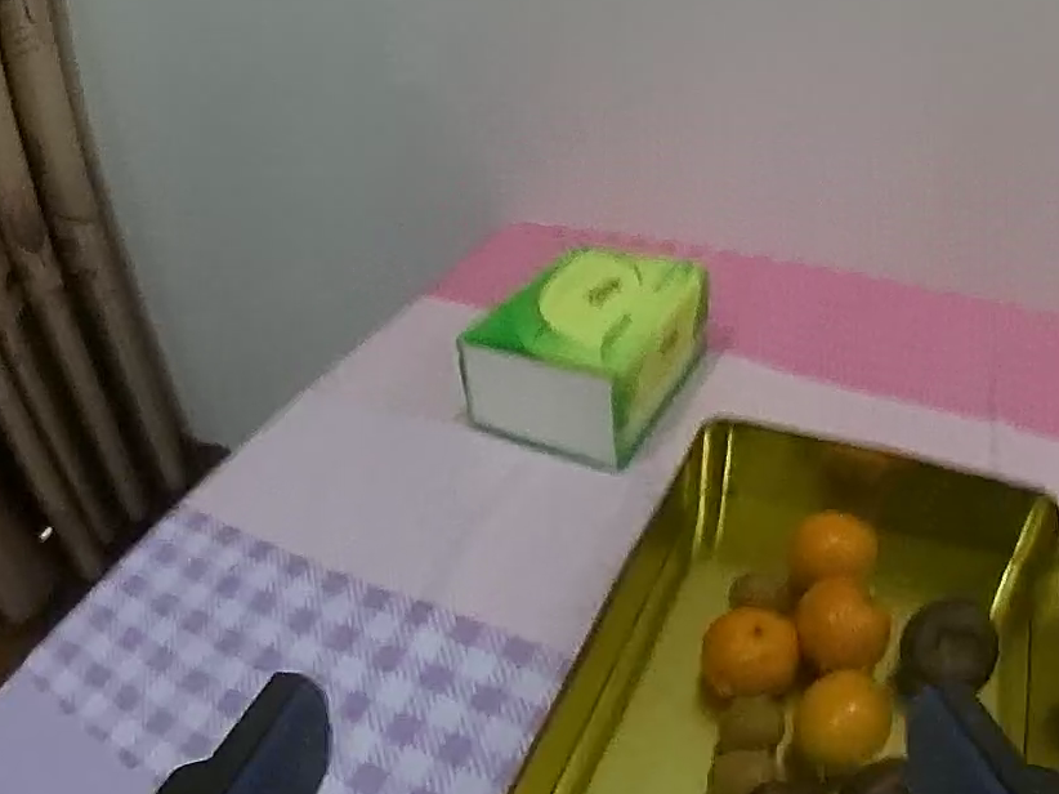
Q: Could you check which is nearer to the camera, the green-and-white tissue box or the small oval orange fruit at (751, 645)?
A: the small oval orange fruit
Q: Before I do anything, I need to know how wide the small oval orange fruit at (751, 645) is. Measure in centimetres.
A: ~3.8 centimeters
